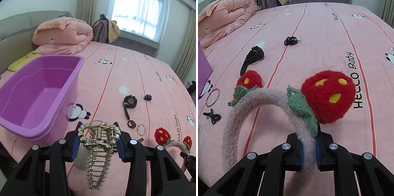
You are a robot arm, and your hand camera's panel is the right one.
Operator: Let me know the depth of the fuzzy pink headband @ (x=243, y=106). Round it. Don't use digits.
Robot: Thirteen centimetres
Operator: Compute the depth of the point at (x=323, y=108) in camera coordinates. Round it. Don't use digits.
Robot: Ten centimetres
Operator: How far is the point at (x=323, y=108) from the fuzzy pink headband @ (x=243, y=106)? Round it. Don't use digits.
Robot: Ten centimetres
